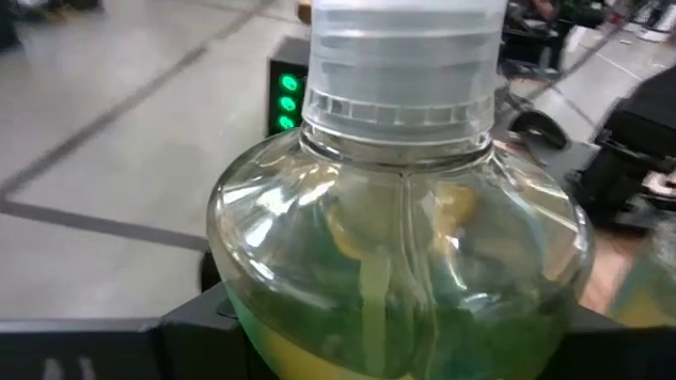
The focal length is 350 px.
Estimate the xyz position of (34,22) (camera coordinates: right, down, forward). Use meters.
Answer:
(-2.490, -1.372, 2.854)

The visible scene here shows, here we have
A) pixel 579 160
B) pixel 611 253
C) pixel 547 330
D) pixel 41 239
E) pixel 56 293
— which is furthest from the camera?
pixel 41 239

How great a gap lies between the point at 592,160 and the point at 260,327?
0.509 metres

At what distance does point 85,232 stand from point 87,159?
517 mm

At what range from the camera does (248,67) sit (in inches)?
112.72

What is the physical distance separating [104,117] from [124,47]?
1.149 meters

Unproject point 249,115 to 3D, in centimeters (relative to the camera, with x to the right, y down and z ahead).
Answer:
(-57.4, -48.1, 225.1)

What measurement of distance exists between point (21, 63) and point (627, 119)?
10.461ft

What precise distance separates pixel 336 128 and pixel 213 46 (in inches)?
136.59

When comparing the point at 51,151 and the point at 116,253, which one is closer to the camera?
the point at 116,253

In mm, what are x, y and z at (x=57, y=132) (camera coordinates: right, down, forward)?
(-1470, -299, 1806)

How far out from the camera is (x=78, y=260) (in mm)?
1241

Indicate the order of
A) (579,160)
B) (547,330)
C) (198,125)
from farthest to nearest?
(198,125), (579,160), (547,330)

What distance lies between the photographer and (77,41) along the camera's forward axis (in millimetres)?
2720

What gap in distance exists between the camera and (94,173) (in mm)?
1608

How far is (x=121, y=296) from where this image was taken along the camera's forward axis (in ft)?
3.823

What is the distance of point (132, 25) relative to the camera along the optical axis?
319.6 centimetres

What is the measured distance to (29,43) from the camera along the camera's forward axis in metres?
2.545

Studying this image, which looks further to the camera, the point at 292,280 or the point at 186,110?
the point at 186,110

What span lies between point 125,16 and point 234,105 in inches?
79.40

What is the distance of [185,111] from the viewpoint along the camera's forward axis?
2.179 metres

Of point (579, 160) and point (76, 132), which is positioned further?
point (76, 132)

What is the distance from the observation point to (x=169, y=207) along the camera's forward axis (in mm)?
1514
